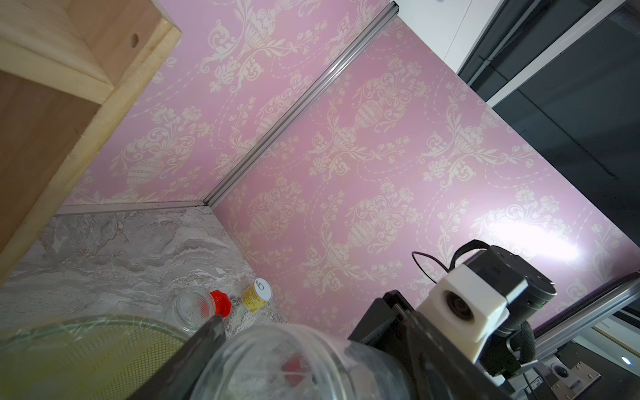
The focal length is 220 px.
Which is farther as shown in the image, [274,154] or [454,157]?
[274,154]

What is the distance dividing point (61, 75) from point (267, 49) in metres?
0.53

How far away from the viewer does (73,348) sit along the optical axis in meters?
0.18

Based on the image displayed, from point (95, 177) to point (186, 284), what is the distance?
31.0 centimetres

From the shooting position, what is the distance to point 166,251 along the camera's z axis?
605 mm

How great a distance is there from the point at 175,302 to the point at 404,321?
0.53 m

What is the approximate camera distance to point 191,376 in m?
0.07

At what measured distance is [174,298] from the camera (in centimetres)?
53.5

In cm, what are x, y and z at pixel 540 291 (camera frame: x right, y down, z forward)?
(18.9, 7.6, 19.0)

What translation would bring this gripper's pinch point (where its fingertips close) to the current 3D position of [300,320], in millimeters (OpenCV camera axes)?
(-67, 392, 758)

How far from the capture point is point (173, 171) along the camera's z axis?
2.163 ft

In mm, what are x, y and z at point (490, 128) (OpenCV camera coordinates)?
(534, -198, 693)

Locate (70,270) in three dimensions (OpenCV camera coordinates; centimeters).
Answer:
(-46.7, 13.1, 42.2)

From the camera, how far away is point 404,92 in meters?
0.75

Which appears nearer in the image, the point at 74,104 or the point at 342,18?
the point at 74,104

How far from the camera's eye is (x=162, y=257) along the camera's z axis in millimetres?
587

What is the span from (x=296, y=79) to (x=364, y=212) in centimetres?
47.4

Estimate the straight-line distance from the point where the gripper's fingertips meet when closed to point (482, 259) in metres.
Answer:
0.13

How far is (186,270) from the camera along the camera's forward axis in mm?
615

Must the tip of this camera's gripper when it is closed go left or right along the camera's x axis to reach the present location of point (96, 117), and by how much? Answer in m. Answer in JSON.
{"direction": "left", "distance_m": 0.140}

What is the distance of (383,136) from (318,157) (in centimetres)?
24.0

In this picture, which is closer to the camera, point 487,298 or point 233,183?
point 487,298

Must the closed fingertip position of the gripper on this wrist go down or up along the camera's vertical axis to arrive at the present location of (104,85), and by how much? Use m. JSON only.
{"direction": "up", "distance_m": 0.112}

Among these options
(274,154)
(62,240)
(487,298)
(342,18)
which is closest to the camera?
(487,298)

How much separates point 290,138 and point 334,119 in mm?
177

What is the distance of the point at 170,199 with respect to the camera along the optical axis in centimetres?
75.5

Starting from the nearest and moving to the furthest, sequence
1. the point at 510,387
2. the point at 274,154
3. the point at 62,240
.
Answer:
the point at 510,387 < the point at 62,240 < the point at 274,154
